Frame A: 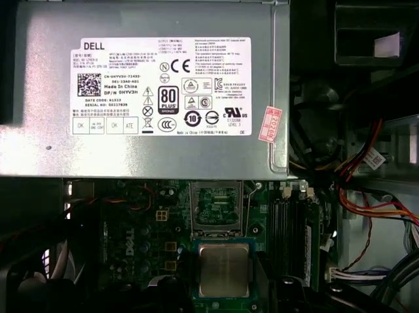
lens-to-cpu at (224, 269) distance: 15.1 cm.
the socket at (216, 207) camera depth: 25.1 cm.
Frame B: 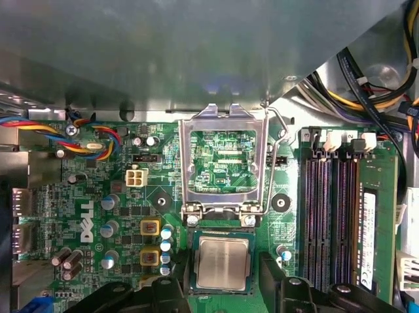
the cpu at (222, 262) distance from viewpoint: 16.0 cm.
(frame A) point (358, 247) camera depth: 26.3 cm.
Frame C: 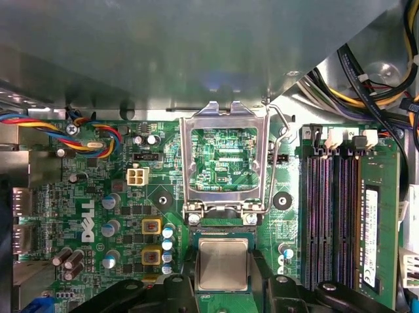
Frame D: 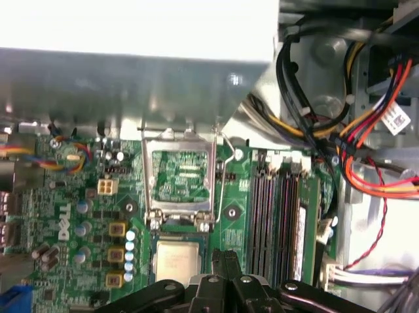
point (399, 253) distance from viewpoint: 21.2 cm.
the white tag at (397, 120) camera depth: 15.9 cm.
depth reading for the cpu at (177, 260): 18.6 cm.
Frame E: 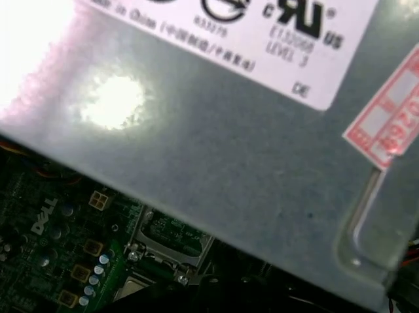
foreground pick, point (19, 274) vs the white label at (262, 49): The white label at (262, 49).
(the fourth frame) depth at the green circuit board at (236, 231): 19.3 cm.
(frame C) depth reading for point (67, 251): 15.7 cm.
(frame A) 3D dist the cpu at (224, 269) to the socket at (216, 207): 10.2 cm.
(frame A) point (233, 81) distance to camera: 11.0 cm.
